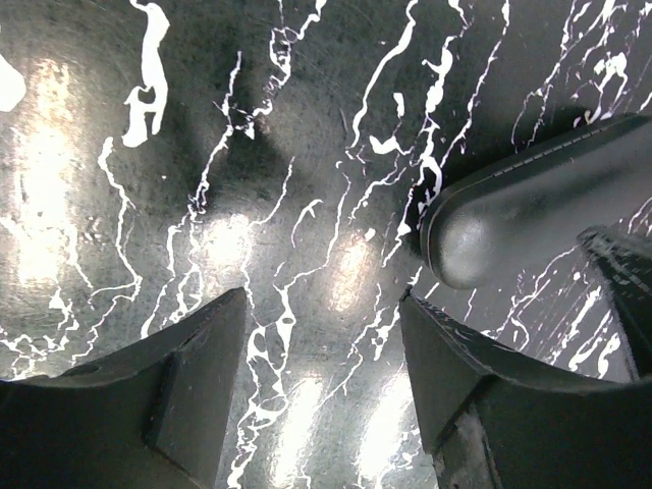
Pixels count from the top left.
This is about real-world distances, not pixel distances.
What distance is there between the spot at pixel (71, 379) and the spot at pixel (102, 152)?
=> 11.7 cm.
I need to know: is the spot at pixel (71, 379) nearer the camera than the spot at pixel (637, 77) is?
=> Yes.
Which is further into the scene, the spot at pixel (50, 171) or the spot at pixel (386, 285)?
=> The spot at pixel (386, 285).
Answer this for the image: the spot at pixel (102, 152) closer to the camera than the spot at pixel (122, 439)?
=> No.
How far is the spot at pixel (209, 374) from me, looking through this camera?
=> 10.6 cm.
